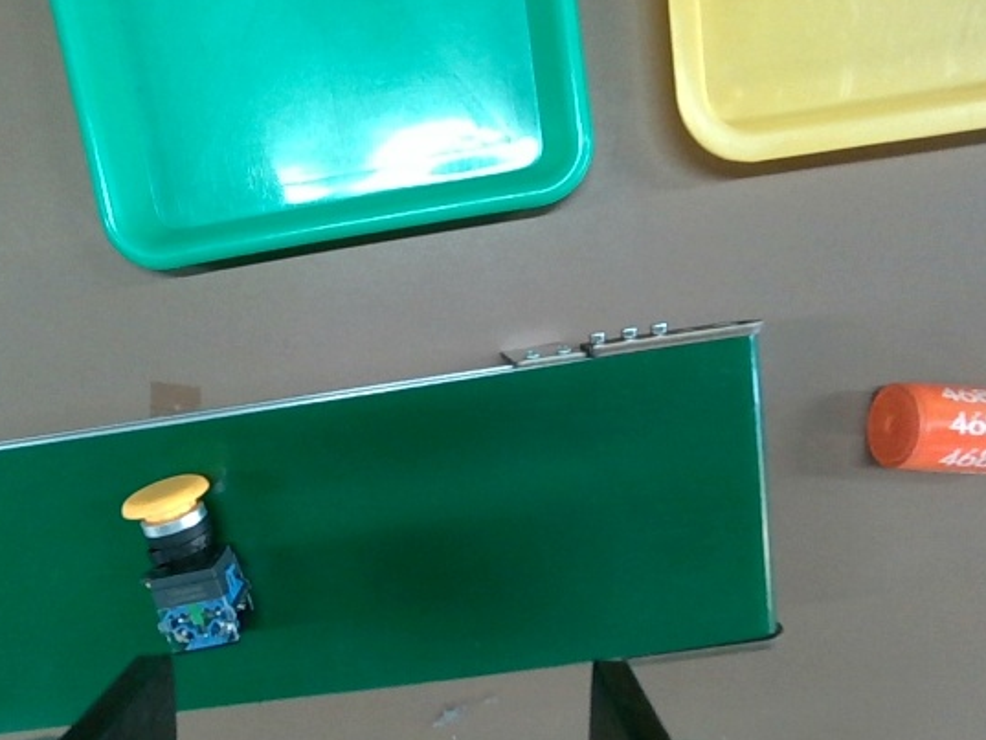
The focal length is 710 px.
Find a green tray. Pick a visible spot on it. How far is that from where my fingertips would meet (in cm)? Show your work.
Where the fingertips would meet: at (389, 678), depth ≈ 16.4 cm
Green tray: at (281, 112), depth ≈ 37.3 cm
Forward = object depth − fingertip depth = 37.3 − 16.4 = 20.9 cm
Right of the fingertips ≈ -7.1 cm
Down from the fingertips ≈ -22.2 cm
Distance = √(forward² + right² + down²) = √(20.9² + (-7.1)² + (-22.2)²) = 31.3 cm
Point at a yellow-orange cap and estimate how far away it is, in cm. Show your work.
Location: (164, 500)
Edge pixels: (122, 515), (207, 487)
Apparent span = √((207 − 122)² + (515 − 487)²) = 89 px
True span ≈ 3.9 cm
Depth = focal length × true span / apparent span = 710 × 3.9 / 89 = 31.1 cm
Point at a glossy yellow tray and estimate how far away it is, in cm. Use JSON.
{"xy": [792, 67], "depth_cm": 36.0}
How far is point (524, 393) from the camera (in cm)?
32.8
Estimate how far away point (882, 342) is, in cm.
38.7
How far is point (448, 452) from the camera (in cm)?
33.4
